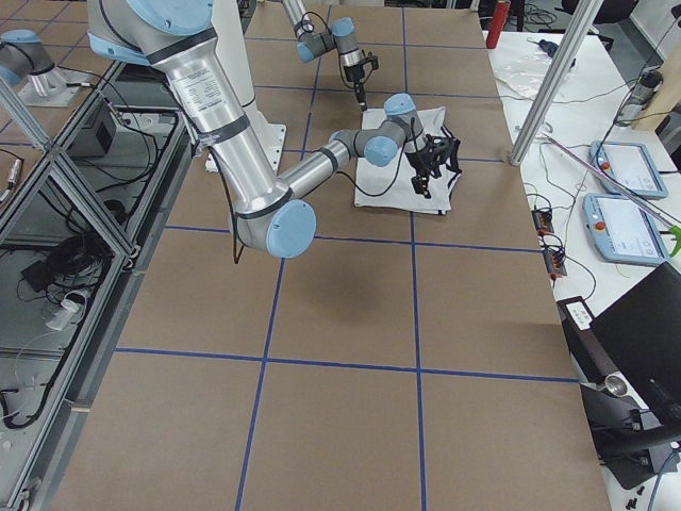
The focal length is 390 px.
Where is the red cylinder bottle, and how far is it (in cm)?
(500, 17), 199.2 cm
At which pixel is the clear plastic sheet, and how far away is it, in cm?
(525, 71), 197.1 cm
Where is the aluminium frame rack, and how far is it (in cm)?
(85, 201), 176.6 cm
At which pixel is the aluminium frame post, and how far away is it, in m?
(581, 17), 1.017 m
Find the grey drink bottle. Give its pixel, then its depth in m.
(649, 81), 1.585 m
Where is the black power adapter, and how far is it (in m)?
(42, 274), 1.983 m
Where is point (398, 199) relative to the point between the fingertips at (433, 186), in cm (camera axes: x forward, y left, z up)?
9.4, 9.6, -2.8
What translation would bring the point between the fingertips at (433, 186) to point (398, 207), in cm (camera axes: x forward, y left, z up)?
8.1, 9.8, -5.5
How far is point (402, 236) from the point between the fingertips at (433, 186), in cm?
18.3
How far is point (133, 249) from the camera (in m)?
2.163
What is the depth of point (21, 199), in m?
1.424
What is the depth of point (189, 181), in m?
1.383
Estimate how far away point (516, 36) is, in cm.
219.2
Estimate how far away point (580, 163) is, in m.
1.580
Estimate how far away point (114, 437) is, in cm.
91.7
